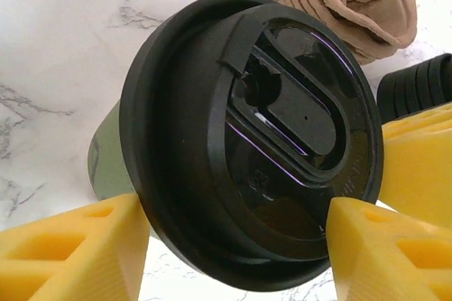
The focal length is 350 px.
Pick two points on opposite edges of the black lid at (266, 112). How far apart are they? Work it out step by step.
Actual size ≈ 7.6 cm
Endpoints: (168, 247), (327, 29)
Size in the image = √((327 - 168)² + (247 - 29)²) = 270 px
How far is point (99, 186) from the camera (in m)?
0.162
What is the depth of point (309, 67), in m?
0.103
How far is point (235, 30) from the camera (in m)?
0.085
